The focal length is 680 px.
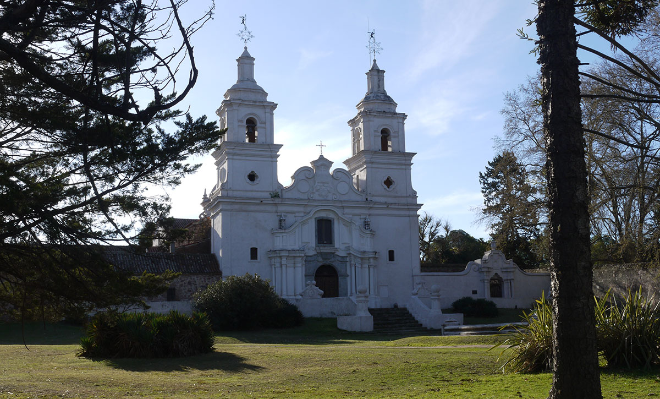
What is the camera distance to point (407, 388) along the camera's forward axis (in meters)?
11.0

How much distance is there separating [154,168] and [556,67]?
6989 mm

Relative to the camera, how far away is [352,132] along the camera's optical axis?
42875 millimetres

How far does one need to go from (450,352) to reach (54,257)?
8.84 m

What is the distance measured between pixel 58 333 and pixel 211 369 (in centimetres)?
1540

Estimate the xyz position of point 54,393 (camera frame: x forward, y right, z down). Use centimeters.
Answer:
(1082, -439, 309)

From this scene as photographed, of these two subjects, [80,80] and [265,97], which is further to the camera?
[265,97]

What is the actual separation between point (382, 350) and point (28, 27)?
11.6 m

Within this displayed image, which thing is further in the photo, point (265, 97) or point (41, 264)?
point (265, 97)

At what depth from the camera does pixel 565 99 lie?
25.6ft

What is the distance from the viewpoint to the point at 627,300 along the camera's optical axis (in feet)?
39.1

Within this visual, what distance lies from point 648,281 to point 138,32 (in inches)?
1176

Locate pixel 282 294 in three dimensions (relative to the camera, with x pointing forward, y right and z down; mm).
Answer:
(36062, -2497, 5024)

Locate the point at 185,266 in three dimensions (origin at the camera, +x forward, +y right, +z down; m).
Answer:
(35.62, -7.60, 3.52)

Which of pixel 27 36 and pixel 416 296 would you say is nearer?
pixel 27 36

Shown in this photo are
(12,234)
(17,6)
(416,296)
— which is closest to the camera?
(17,6)

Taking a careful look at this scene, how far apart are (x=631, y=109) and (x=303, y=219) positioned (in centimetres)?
1756

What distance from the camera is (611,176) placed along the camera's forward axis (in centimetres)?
2719

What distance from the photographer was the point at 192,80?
7883 mm

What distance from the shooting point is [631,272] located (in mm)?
33844

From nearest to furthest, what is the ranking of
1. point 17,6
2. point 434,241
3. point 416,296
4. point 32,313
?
point 17,6, point 32,313, point 416,296, point 434,241

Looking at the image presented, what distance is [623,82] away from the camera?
82.0ft

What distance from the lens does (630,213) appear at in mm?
29062
